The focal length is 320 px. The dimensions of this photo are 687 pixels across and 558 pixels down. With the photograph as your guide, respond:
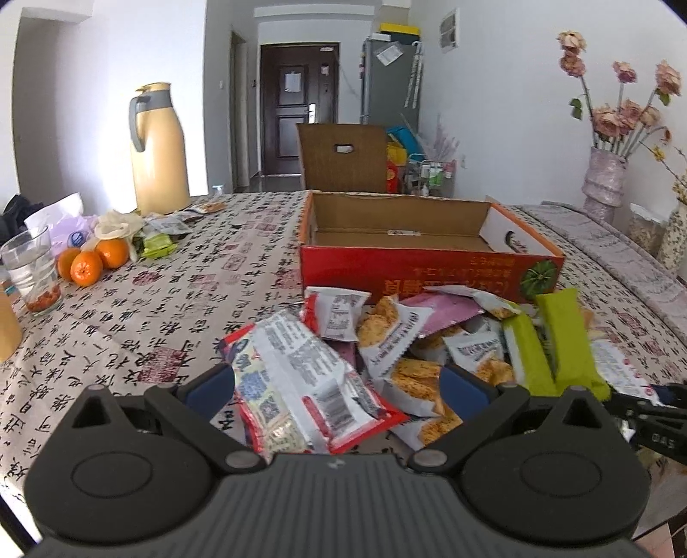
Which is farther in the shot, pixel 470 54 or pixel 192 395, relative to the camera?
pixel 470 54

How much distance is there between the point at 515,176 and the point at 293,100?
3955 millimetres

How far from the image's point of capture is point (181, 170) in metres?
0.640

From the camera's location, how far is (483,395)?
9.6 cm

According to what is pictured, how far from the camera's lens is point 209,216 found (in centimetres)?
62.5

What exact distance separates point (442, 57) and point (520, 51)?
123.2 centimetres

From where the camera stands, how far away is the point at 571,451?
0.050m

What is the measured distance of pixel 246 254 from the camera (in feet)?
1.509

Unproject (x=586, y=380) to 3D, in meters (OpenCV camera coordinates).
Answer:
(0.210, 0.079, 0.202)

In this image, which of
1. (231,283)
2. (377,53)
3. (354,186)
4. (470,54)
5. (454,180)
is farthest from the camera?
(377,53)

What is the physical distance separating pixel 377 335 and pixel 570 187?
1150mm

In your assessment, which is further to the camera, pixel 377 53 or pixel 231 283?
pixel 377 53

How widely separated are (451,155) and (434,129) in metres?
0.492

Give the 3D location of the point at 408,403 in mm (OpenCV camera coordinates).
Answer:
(48, 79, 204)

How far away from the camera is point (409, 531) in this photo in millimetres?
40

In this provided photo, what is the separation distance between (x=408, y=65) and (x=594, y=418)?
3373 millimetres

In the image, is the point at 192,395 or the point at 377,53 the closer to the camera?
the point at 192,395

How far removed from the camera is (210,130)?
8.400ft

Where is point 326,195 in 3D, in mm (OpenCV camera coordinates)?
(-17, -149, 510)

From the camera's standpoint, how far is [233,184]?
3444 mm

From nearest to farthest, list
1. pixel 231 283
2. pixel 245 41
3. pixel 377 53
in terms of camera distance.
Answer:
pixel 231 283
pixel 377 53
pixel 245 41

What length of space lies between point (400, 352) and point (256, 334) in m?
0.105

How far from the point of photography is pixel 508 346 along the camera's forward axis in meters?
0.251
